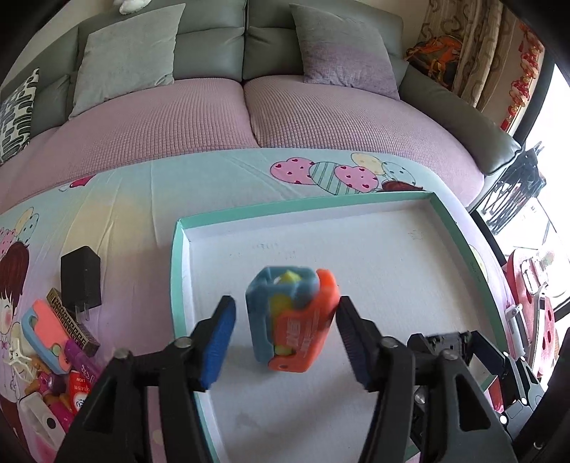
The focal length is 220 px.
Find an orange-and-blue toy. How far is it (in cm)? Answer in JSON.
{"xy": [291, 302], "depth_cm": 9.7}
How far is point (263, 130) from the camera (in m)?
0.38
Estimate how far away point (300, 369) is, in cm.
12.3
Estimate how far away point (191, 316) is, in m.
0.15
